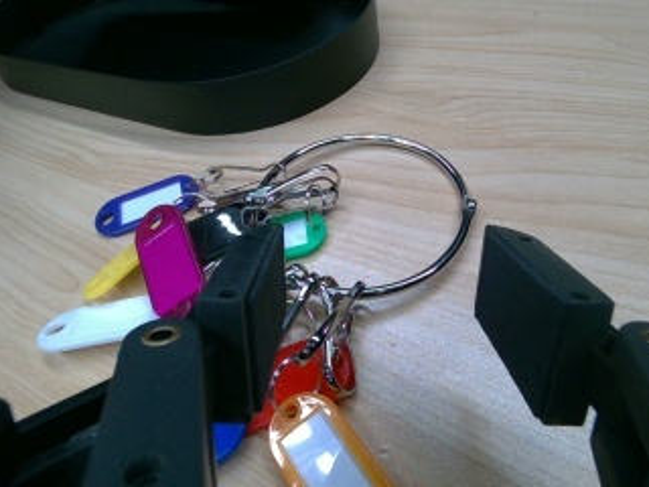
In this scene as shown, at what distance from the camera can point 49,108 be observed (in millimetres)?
276

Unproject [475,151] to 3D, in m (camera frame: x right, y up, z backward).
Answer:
(0.065, 0.040, -0.187)

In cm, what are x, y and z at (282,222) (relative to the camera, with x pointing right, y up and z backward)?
(-1.6, 0.8, -17.4)

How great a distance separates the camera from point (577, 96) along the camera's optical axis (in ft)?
0.651

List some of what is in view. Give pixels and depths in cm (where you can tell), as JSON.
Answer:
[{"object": "tray", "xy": [222, 96], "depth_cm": 20.9}, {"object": "ring", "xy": [447, 169]}]

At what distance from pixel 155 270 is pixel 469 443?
115 mm

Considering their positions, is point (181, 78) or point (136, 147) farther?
point (181, 78)

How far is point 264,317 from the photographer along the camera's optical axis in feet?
0.269

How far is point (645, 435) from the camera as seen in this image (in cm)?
5.3

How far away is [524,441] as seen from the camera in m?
0.114

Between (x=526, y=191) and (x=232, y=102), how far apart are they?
13.8 cm

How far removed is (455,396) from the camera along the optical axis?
12.5 centimetres

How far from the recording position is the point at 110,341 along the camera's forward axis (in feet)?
0.494

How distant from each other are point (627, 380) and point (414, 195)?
12.3 centimetres

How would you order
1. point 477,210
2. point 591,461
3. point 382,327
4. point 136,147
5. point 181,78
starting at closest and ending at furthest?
point 591,461 → point 382,327 → point 477,210 → point 136,147 → point 181,78

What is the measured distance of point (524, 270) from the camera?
80 millimetres

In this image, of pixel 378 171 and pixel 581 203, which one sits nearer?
pixel 581 203

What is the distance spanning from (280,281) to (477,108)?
0.153 m
